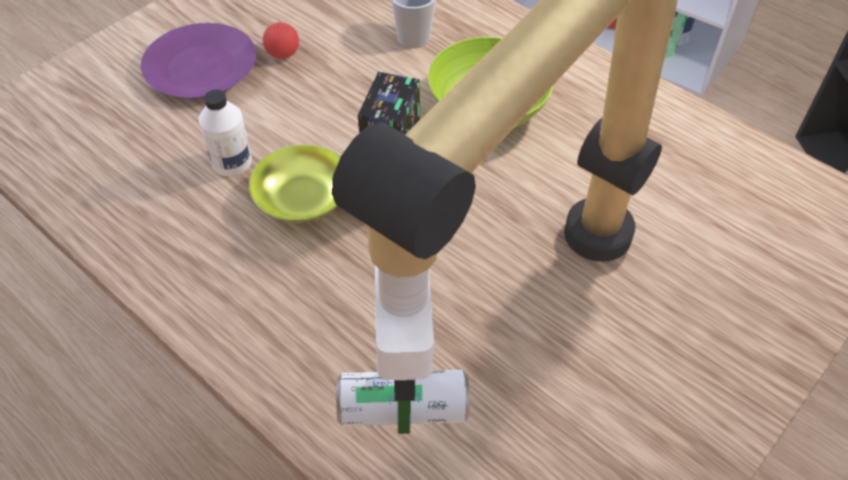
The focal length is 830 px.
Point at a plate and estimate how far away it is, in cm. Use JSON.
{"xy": [198, 59], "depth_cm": 141.5}
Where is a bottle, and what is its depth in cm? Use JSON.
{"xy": [224, 135], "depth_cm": 119.0}
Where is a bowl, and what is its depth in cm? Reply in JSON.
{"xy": [295, 183], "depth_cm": 124.2}
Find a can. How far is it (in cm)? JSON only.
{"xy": [381, 408], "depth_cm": 82.8}
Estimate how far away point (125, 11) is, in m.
2.576
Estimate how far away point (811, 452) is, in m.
1.693
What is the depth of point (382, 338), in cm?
69.4
